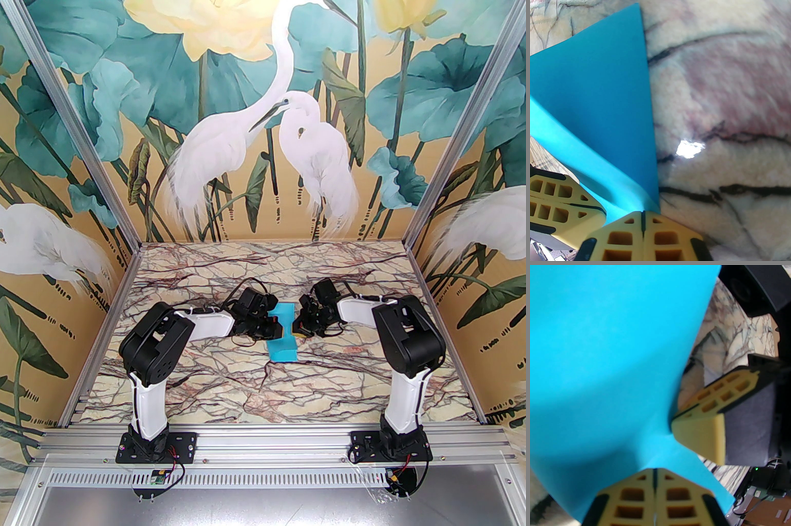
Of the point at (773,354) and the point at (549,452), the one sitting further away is the point at (773,354).
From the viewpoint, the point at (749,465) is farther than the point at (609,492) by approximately 2.7cm.
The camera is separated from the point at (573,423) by 6.4cm.
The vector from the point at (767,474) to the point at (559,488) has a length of 44.2cm.
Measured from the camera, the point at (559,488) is 6.1cm away.
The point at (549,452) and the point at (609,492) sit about 3.1cm from each other.
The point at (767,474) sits 32.5cm from the camera.
